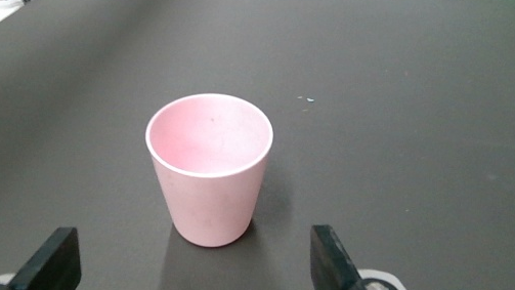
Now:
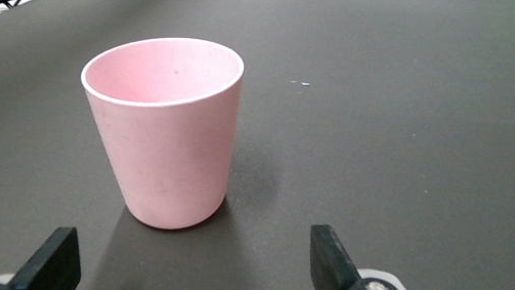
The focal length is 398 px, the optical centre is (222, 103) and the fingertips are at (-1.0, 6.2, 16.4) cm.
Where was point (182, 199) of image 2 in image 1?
[222, 229]
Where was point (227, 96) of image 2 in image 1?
[261, 164]
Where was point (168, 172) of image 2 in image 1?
[215, 215]
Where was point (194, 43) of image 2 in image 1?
[228, 101]
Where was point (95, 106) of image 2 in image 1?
[161, 170]
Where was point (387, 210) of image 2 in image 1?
[378, 227]
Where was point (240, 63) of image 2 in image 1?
[269, 127]
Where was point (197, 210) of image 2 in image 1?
[232, 234]
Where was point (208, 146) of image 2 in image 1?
[245, 195]
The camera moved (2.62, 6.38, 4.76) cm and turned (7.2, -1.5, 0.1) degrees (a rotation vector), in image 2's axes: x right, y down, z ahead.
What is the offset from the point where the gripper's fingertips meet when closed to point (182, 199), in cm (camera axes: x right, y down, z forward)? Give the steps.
Match in image 1: (222, 229)
Lens distortion: small
Without the rotation = (222, 229) rotated by (-7.2, 1.5, -0.1) degrees = (233, 287)
Parallax in y = 287 - 199 = 88 px
Pixels from centre = 287 - 103 = 184 px
Depth = (focal length * move down - pixels from centre * move ahead) / parallax = (398 * 6.38 - 184 * 4.76) / 88 = (2539.24 - 875.84) / 88 = 1663.4 / 88 = 18.9 cm
Right of the camera = (x - centre x) * depth / focal length = (182 - 222) * 18.9 / 398 = -1.9 cm
Down from the camera = (y - centre y) * depth / focal length = (199 - 103) * 18.9 / 398 = 4.6 cm
Offset = (right, down, depth) - fingertips = (-1.9, 4.6, 18.9) - (-1.0, 6.2, 16.4) = (-0.9, -1.6, 2.5) cm
Between the fingers? no
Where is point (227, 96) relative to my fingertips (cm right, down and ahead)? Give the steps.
Match in image 1: (261, 164)
Lens distortion: small
Without the rotation = (261, 164) rotated by (-7.2, 1.5, -0.1) degrees = (273, 217)
Parallax in y = 217 - 96 = 121 px
Pixels from centre = 217 - 103 = 114 px
Depth = (focal length * move down - pixels from centre * move ahead) / parallax = (398 * 6.38 - 114 * 4.76) / 121 = (2539.24 - 542.64) / 121 = 1996.6 / 121 = 16.5 cm
Right of the camera = (x - centre x) * depth / focal length = (227 - 222) * 16.5 / 398 = 0.2 cm
Down from the camera = (y - centre y) * depth / focal length = (96 - 103) * 16.5 / 398 = -0.3 cm
Offset = (right, down, depth) - fingertips = (0.2, -0.3, 16.5) - (-1.0, 6.2, 16.4) = (1.2, -6.5, 0.1) cm
Between the fingers? no
